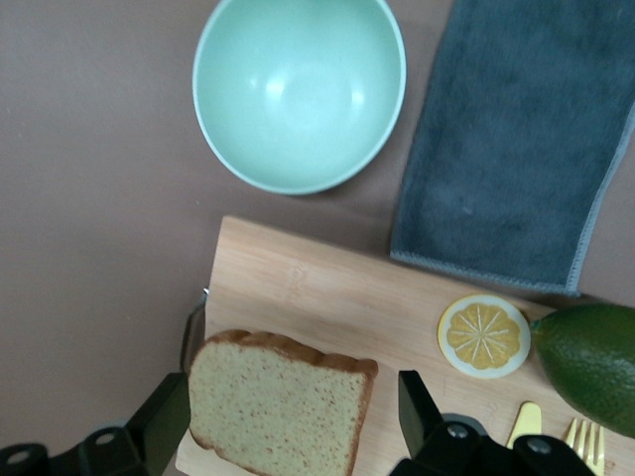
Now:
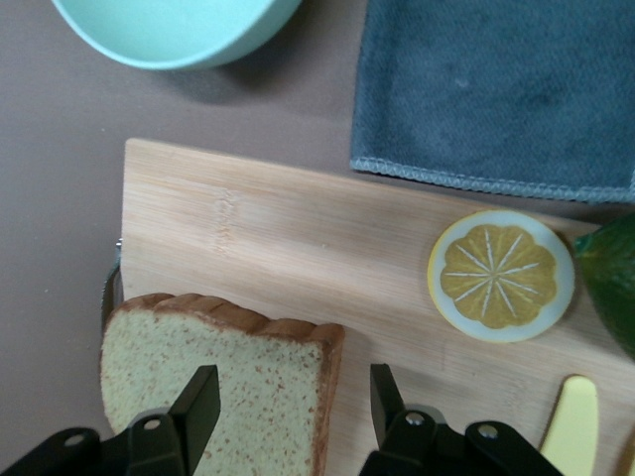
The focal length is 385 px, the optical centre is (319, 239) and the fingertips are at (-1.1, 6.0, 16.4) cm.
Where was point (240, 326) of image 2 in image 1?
[306, 359]
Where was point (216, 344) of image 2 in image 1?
[287, 371]
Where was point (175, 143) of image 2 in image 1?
[262, 224]
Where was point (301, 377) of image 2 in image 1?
[348, 396]
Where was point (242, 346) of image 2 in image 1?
[306, 373]
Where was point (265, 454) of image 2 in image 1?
[315, 451]
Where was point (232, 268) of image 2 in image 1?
[297, 315]
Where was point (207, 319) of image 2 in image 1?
[282, 353]
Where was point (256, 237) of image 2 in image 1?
[318, 296]
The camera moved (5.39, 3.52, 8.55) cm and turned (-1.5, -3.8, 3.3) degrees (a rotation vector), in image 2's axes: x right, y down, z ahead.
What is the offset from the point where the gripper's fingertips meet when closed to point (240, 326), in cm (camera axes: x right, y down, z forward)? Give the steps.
In image 1: (306, 359)
Lens distortion: small
Corrected for the turn = (306, 359) rotated by (1.5, 3.8, -3.3) degrees = (338, 348)
Shift in x = 338 - 240 = 98 px
Pixels from centre = 338 - 319 = 19 px
Depth = (focal length * move right - pixels from centre * move ahead) / shift = (385 * 5.39 - 19 * 8.55) / 98 = (2075.15 - 162.45) / 98 = 1912.7 / 98 = 19.5 cm
Right of the camera = (x - centre x) * depth / focal length = (240 - 319) * 19.5 / 385 = -4.0 cm
Down from the camera = (y - centre y) * depth / focal length = (326 - 239) * 19.5 / 385 = 4.4 cm
Offset = (right, down, depth) - fingertips = (-4.0, 4.4, 19.5) - (-1.1, 6.0, 16.4) = (-2.9, -1.6, 3.1) cm
Between the fingers? no
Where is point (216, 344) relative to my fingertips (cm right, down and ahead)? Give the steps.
In image 1: (287, 371)
Lens distortion: small
Corrected for the turn = (287, 371) rotated by (1.5, 3.8, -3.3) degrees = (320, 360)
Shift in x = 320 - 216 = 104 px
Pixels from centre = 320 - 319 = 1 px
Depth = (focal length * move right - pixels from centre * move ahead) / shift = (385 * 5.39 - 1 * 8.55) / 104 = (2075.15 - 8.55) / 104 = 2066.6 / 104 = 19.9 cm
Right of the camera = (x - centre x) * depth / focal length = (216 - 319) * 19.9 / 385 = -5.3 cm
Down from the camera = (y - centre y) * depth / focal length = (344 - 239) * 19.9 / 385 = 5.4 cm
Offset = (right, down, depth) - fingertips = (-5.3, 5.4, 19.9) - (-1.1, 6.0, 16.4) = (-4.2, -0.6, 3.5) cm
Between the fingers? no
